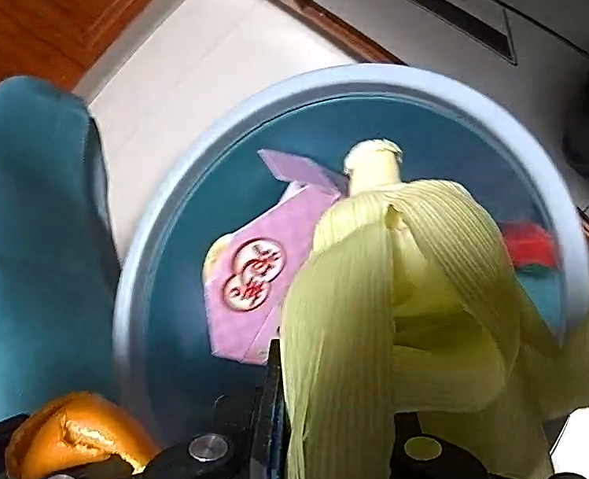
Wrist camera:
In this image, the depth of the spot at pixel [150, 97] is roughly 1.050m.
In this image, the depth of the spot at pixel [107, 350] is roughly 0.309m.
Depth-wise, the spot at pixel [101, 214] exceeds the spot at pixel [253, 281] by 0.191m.
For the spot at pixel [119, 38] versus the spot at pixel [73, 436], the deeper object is the spot at pixel [119, 38].
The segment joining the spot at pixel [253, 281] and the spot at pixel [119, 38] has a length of 1.066m.
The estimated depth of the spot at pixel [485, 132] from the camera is 0.186m.
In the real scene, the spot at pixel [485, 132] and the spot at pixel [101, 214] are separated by 0.376m, point to point.
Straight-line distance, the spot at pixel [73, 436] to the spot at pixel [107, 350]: 0.186m.
